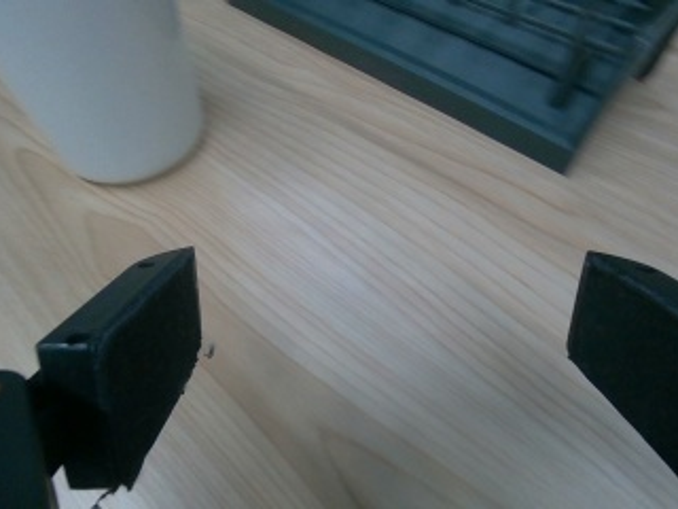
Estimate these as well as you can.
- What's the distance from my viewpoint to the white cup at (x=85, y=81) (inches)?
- Approx. 6.0 inches.
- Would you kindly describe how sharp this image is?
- The image is somewhat soft and blurry, especially towards the top.
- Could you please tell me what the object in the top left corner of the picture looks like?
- A plain white cup or similar container
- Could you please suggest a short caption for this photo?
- Robot gripper above a wooden surface
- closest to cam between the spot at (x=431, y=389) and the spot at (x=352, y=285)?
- The spot at (x=431, y=389).
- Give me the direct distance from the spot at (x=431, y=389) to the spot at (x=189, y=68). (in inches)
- Approx. 6.0 inches.
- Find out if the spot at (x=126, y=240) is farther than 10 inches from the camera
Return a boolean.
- False
